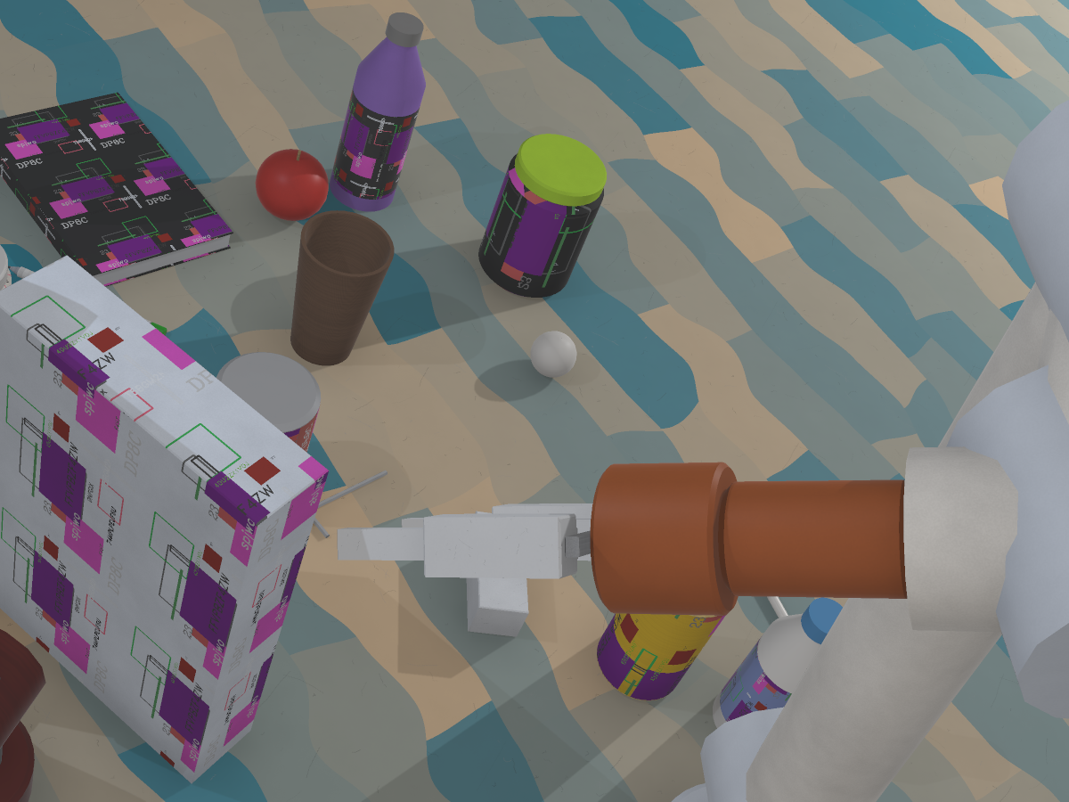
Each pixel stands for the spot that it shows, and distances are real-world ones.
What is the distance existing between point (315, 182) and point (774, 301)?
45.9 cm

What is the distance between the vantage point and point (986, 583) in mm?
537

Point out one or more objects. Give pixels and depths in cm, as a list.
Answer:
- box [143, 516]: 79.7 cm
- hex key [343, 494]: 111.6 cm

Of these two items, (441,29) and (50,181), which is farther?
(441,29)

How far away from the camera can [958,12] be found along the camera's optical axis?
1.926m

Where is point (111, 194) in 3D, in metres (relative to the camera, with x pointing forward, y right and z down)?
(1.231, -0.355, -0.173)

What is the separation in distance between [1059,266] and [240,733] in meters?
0.621

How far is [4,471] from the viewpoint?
870 millimetres

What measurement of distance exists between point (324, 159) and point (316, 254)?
225 mm

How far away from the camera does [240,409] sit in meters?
0.777

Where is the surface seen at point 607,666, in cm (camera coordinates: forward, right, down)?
(106.8, 5.3, 19.4)

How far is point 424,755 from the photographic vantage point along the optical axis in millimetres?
995

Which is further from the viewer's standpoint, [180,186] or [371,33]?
[371,33]

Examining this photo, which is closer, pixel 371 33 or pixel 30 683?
pixel 30 683

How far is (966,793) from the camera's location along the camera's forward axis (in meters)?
1.104

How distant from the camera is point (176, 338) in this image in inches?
46.19

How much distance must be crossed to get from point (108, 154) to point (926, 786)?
846 mm

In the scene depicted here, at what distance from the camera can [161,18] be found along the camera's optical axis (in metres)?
1.435
